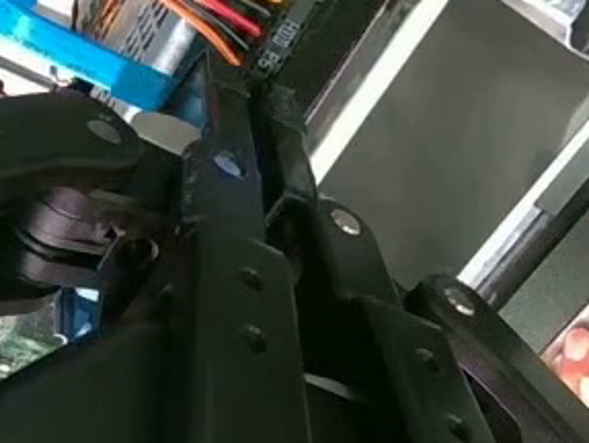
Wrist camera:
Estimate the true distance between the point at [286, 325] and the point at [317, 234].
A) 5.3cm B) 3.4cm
B)
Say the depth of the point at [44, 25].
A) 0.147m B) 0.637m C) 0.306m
A)
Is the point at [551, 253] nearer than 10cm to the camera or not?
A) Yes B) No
B)
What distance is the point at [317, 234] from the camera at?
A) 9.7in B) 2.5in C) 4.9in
C)
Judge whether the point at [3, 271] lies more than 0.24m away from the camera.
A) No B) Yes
A)
